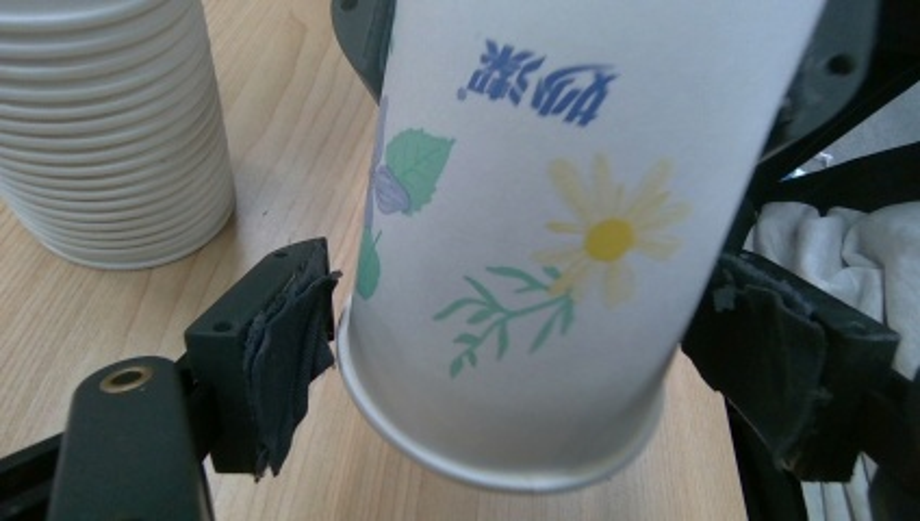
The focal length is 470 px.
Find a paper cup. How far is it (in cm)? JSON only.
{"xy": [576, 113], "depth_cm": 5.3}
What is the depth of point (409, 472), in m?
0.167
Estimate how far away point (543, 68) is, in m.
0.052
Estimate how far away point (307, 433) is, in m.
0.164
